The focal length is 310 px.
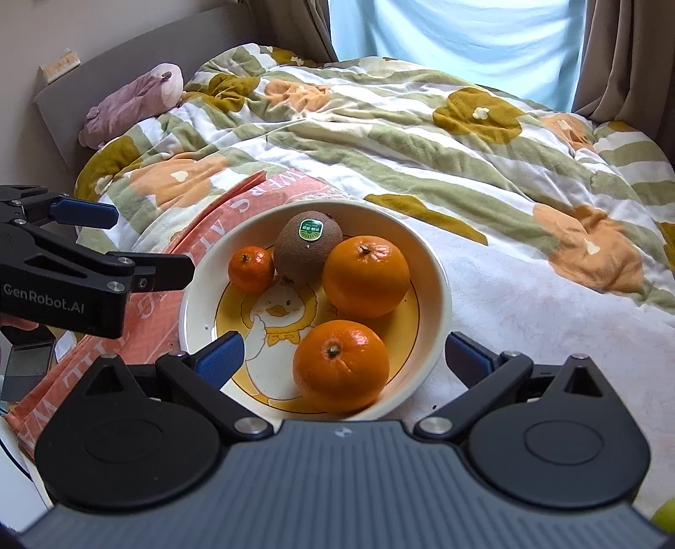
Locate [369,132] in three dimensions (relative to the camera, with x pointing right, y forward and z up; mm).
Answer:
(72, 737, 317)

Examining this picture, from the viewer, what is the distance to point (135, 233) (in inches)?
24.62

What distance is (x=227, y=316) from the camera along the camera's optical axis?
9.65 inches

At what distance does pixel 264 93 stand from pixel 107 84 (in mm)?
599

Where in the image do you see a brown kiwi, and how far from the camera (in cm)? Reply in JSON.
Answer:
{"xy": [306, 248], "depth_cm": 23.9}

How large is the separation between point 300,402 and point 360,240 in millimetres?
120

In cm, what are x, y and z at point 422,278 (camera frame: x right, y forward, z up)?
(6.2, 23.5, -1.4)

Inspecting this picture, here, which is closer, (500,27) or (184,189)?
(184,189)

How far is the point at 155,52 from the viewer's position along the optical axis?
0.86 meters

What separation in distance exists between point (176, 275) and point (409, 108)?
863 mm

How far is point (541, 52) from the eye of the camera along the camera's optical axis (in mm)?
889

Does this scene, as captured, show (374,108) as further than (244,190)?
Yes

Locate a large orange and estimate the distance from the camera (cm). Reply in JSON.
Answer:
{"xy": [366, 277], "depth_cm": 20.6}

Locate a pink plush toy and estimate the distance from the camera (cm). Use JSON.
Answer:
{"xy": [130, 100], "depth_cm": 76.9}

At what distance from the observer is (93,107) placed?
722mm

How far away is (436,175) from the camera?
646mm

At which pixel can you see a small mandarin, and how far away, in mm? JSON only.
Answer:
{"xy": [251, 269], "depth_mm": 240}

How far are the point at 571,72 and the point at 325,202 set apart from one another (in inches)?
53.20

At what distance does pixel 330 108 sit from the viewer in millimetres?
869

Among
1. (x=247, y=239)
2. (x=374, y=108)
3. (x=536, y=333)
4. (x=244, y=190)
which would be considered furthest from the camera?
(x=374, y=108)

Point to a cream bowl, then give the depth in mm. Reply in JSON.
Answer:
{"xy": [439, 291], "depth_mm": 213}

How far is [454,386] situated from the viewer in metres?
0.20
